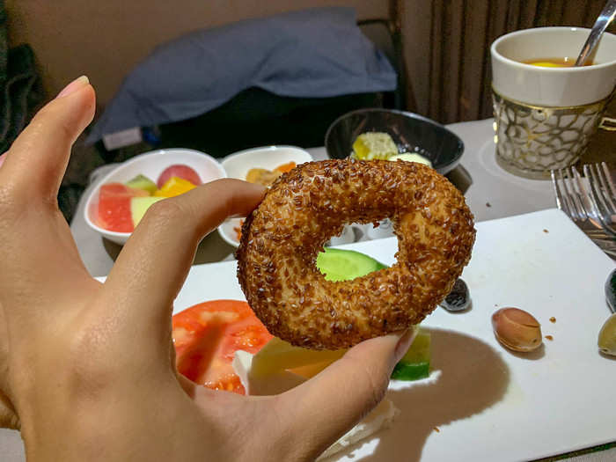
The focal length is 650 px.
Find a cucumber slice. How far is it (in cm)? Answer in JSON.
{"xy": [346, 264], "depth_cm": 31.3}
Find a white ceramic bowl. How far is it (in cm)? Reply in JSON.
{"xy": [152, 172], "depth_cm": 44.7}
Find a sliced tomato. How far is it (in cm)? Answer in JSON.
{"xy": [216, 341], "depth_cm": 29.8}
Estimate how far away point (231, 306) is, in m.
0.315
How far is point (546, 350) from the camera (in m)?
0.290
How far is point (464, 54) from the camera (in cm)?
57.0
